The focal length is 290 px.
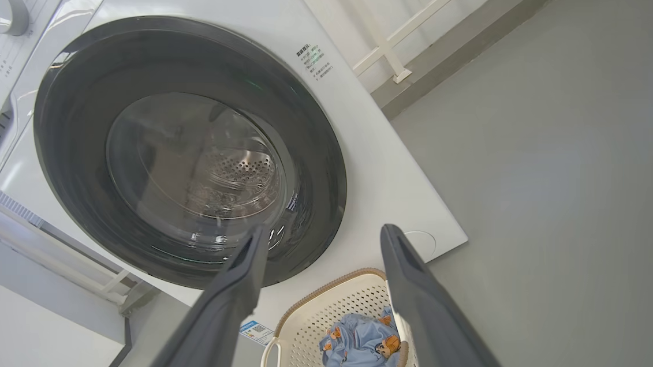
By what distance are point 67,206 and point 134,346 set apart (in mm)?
1362

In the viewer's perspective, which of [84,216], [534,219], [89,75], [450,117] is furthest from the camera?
[450,117]

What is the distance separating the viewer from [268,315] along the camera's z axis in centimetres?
64.5

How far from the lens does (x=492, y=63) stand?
3.248ft

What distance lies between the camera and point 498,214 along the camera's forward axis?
0.585 m

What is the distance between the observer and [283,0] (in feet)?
1.080

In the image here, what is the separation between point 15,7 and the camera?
0.314 m

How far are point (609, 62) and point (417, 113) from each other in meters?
0.536

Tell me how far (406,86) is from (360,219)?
0.817 metres

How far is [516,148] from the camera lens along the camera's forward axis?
2.198 feet

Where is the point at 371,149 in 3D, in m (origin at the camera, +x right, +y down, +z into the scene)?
(0.067, -0.051, 0.440)

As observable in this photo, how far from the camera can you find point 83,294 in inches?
59.31

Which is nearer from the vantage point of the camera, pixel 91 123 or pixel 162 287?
pixel 91 123

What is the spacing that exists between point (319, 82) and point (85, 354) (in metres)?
1.936

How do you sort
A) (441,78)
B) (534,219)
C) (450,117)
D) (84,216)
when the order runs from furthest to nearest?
(441,78), (450,117), (534,219), (84,216)

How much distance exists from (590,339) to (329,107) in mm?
465

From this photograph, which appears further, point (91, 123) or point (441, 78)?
point (441, 78)

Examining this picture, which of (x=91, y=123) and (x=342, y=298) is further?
(x=342, y=298)

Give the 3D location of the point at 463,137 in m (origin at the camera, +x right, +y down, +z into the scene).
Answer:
(0.384, -0.131, 0.820)

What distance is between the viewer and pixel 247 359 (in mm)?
764

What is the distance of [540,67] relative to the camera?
813 millimetres

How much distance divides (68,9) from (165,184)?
27.8 cm

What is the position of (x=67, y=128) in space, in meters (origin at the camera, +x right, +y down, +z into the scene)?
(-0.362, -0.076, 0.374)
